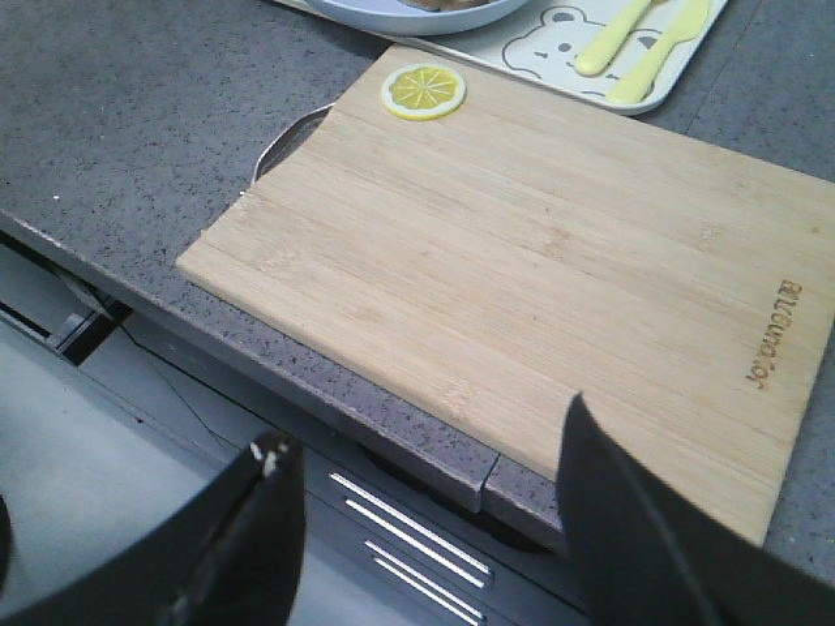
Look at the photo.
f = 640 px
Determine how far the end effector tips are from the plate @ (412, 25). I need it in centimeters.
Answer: 41.4
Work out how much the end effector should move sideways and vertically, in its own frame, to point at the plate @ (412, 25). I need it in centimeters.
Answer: 0.6 to the left, 9.1 up
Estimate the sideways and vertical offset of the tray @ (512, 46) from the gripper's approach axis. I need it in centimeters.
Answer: 6.9 to the right, 7.8 up
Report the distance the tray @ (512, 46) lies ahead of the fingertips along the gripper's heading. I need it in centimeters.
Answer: 42.8
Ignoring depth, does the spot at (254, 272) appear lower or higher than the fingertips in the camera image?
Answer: higher
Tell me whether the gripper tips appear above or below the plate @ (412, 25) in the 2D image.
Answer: below
